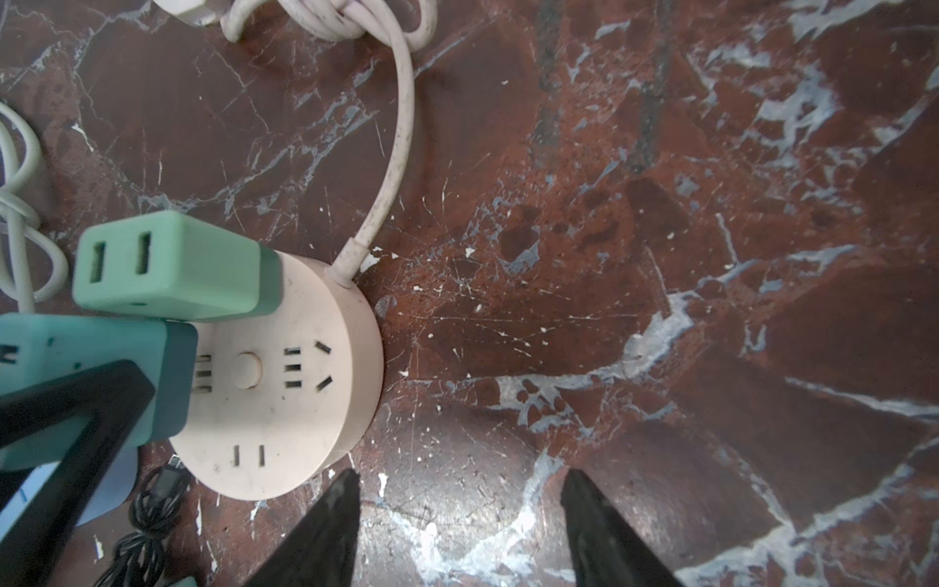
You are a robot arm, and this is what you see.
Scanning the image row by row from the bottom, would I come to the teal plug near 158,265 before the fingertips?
No.

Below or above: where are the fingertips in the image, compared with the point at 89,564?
Above.

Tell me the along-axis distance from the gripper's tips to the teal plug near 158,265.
3.0 centimeters.

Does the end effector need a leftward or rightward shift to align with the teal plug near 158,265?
Left.

